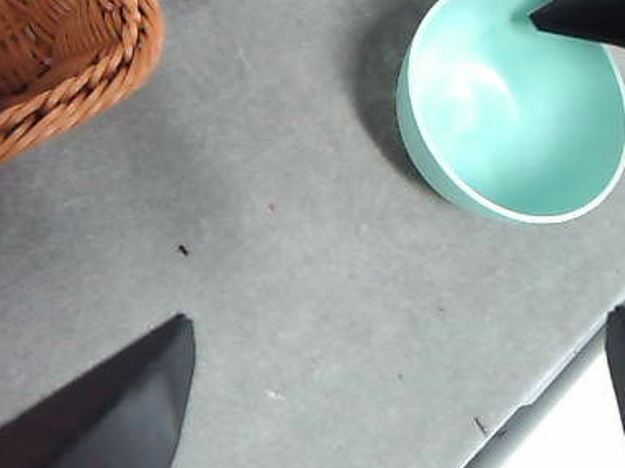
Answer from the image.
**Question:** What's the left-right, up-down, front-back correction to get the jaws on the wicker basket seen at (x=58, y=22)? Tell me briefly.
**Answer:** Should be 0.139 m to the left, 0.016 m up and 0.193 m forward.

